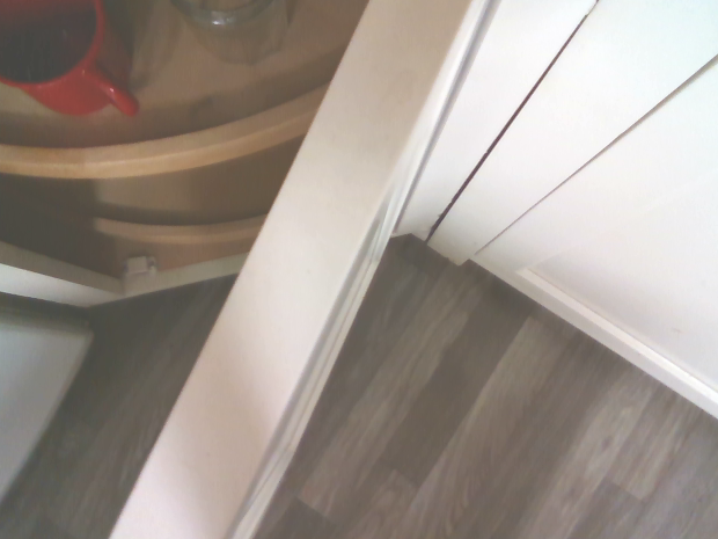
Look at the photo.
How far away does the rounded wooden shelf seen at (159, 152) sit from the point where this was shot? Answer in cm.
about 48.4 cm
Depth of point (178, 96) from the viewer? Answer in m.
about 0.511 m
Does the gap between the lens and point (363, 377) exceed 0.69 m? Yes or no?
yes
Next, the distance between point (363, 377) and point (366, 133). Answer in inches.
about 31.7 in
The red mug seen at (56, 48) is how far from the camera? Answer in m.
about 0.511 m
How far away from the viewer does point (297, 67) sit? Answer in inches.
about 20.3 in
